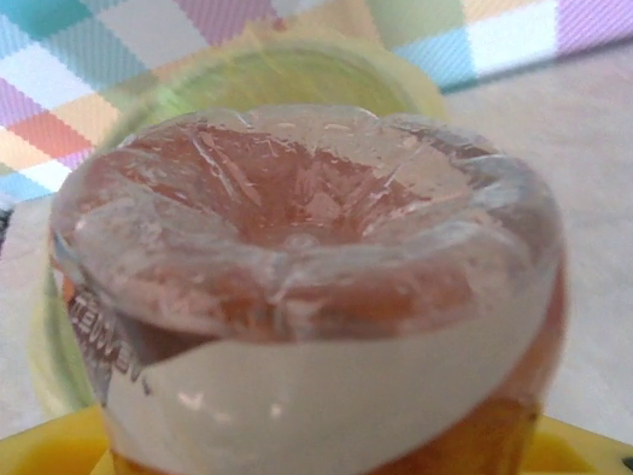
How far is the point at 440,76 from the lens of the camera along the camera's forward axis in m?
0.570

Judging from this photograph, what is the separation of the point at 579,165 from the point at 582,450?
0.487 m

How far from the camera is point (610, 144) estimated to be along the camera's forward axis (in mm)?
482

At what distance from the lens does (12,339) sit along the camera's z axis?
70.8cm

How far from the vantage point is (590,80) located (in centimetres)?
51.6

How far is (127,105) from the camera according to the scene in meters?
0.606

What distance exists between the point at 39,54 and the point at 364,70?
44.2cm

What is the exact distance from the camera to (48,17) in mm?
476

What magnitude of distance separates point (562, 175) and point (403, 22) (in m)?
0.226

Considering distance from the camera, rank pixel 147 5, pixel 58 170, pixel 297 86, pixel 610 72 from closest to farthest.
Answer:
pixel 297 86 → pixel 147 5 → pixel 610 72 → pixel 58 170

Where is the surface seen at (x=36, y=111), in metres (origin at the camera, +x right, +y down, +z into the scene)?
(-0.376, -0.169, 0.609)

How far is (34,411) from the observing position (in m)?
0.635

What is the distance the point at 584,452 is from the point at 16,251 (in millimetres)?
913

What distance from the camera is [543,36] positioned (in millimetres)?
521

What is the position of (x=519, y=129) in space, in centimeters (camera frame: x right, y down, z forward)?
(21.9, -11.7, 52.3)

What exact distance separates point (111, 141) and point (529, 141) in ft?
1.368

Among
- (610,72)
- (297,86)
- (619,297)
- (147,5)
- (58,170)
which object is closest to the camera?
(297,86)

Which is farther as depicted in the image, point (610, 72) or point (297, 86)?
point (610, 72)

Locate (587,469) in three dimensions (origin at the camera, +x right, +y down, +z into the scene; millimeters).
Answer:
(35, 30, 63)

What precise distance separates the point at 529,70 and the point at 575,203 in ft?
0.571

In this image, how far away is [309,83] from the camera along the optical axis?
0.327m

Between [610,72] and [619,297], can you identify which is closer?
[619,297]

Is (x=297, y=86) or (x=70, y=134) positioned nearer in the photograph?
(x=297, y=86)
